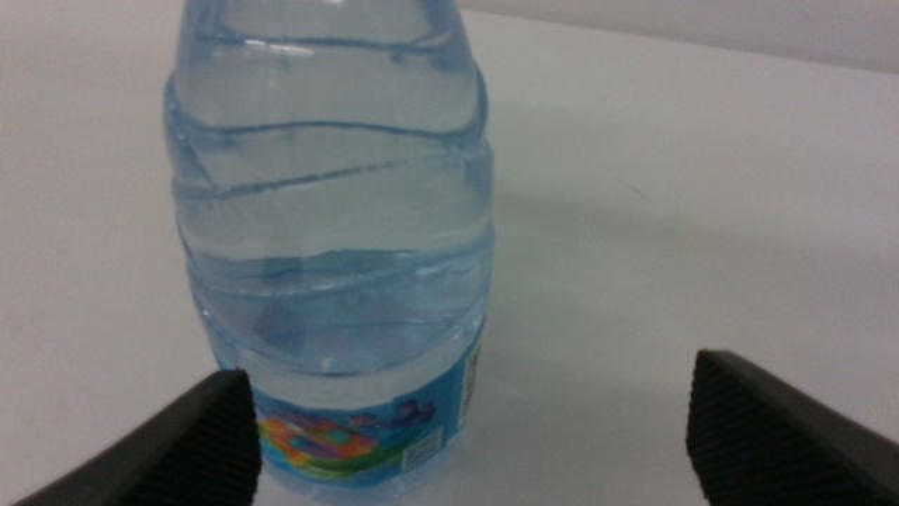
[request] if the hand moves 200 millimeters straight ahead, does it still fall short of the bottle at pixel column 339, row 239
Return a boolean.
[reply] false
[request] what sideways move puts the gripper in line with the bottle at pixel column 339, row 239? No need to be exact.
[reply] 48 millimeters to the left
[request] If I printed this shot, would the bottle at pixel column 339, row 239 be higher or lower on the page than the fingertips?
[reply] higher
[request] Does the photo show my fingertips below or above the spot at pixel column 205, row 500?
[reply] above
